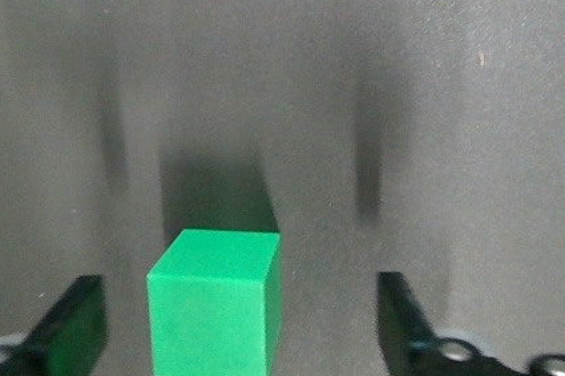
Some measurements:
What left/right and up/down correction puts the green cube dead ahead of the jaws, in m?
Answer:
0.007 meters left and 0.015 meters up
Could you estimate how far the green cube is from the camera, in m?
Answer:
0.146 meters
